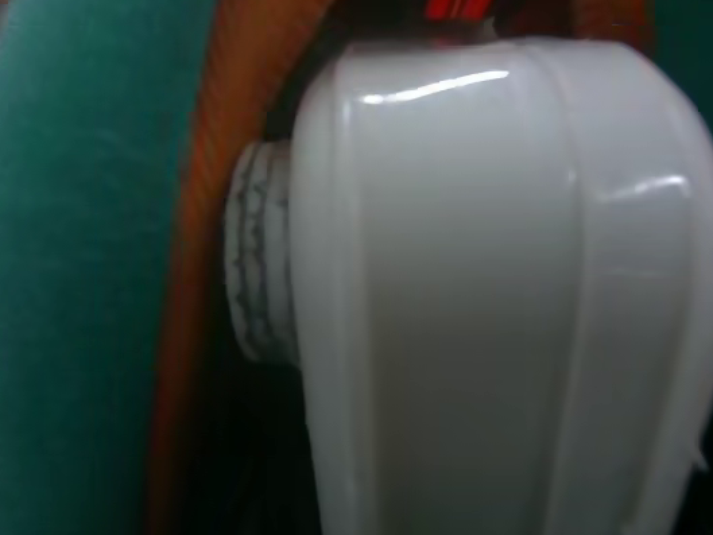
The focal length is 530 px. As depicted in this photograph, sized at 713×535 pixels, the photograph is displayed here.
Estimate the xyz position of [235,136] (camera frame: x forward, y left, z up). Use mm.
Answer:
(61, 14, 15)

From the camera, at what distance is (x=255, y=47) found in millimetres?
60

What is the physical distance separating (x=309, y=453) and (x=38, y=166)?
41mm

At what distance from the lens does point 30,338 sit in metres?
0.05

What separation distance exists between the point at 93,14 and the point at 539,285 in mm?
51

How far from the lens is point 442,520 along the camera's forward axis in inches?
2.24

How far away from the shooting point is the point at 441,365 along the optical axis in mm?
54

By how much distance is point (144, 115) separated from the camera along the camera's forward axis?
0.174 feet

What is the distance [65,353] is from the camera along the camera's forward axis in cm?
5.3

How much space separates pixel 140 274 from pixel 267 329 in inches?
0.58

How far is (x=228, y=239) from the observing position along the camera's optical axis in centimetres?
6.0

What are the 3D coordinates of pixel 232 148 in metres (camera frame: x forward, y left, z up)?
(0.061, 0.014, 0.014)

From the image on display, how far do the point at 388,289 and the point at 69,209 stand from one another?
32 millimetres

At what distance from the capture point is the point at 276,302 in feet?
0.19

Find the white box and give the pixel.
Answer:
(503, 332)
